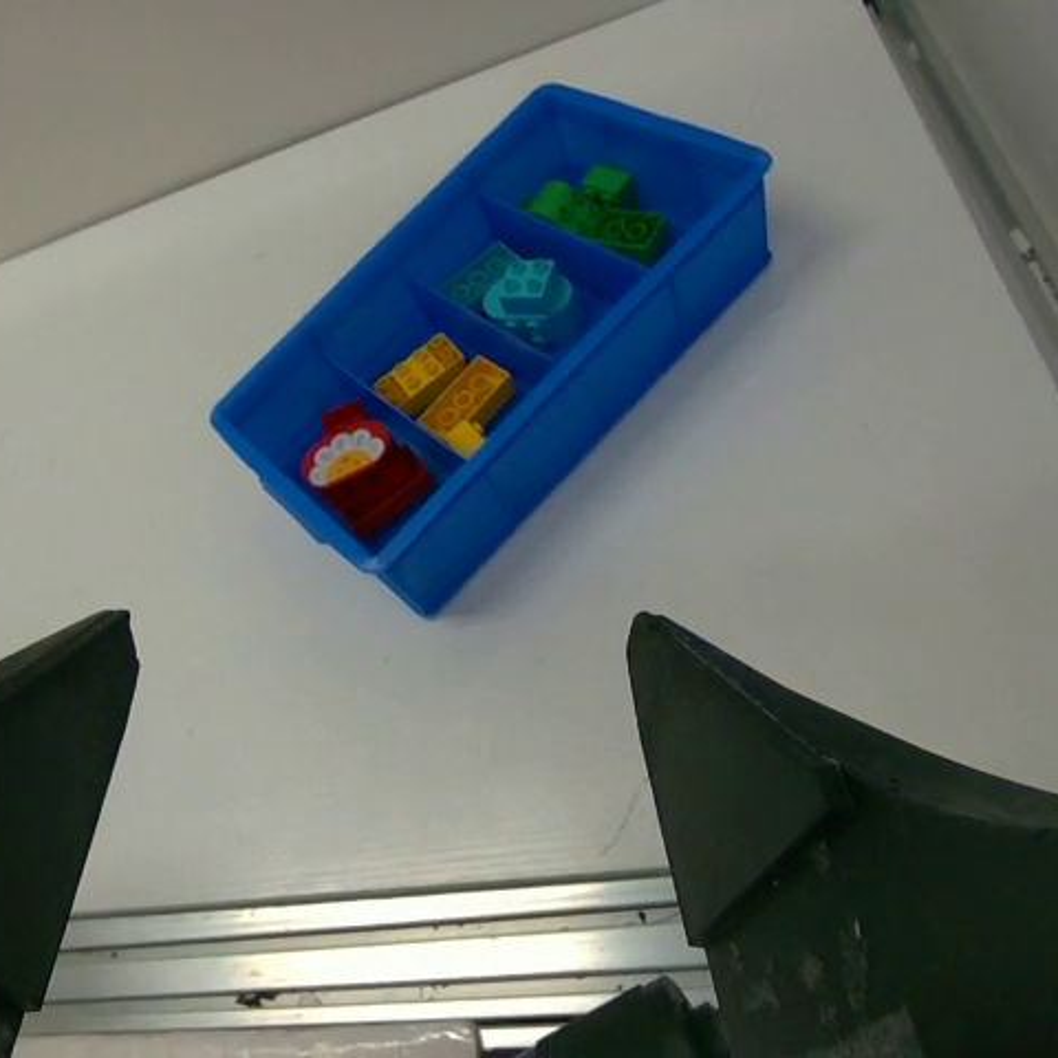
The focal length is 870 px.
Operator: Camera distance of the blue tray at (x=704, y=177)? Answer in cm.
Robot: 55.4cm
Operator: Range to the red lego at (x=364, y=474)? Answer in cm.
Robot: 55.0cm
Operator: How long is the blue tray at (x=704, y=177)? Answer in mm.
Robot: 350mm
